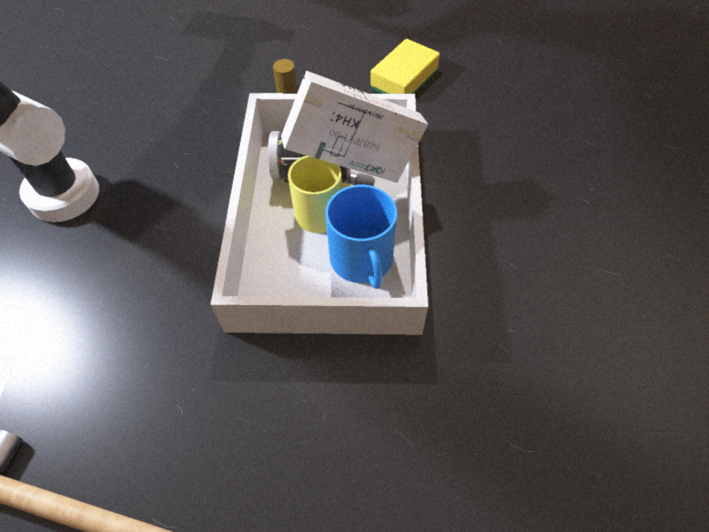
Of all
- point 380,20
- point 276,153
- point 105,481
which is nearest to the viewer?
point 105,481

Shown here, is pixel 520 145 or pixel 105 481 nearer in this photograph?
pixel 105 481

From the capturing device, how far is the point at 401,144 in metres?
0.76

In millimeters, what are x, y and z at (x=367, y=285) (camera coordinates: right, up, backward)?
(18, -27, -752)

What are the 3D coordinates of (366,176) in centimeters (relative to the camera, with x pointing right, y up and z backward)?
(1.8, 13.5, -83.3)

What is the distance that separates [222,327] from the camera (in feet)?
2.32

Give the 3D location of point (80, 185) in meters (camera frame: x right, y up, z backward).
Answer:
(-0.409, 0.120, -0.816)

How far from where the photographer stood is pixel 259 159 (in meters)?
0.89

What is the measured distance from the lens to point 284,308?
0.66 metres

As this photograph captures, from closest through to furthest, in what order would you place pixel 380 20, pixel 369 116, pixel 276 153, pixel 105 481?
pixel 105 481
pixel 369 116
pixel 276 153
pixel 380 20

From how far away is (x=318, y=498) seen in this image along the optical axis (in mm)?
606

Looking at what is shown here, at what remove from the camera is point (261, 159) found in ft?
2.90

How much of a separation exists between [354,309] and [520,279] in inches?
9.91

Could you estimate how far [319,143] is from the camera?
2.389ft

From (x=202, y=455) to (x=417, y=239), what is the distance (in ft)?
1.21

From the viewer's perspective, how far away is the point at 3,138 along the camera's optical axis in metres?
0.69

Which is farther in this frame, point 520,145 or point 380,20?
point 380,20

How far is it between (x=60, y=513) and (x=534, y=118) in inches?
34.60

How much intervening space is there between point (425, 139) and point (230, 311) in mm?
448

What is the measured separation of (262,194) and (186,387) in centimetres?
31.6

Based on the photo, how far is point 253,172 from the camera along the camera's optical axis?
83.9 centimetres

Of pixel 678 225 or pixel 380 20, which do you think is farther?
pixel 380 20

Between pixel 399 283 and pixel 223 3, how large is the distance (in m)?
0.76
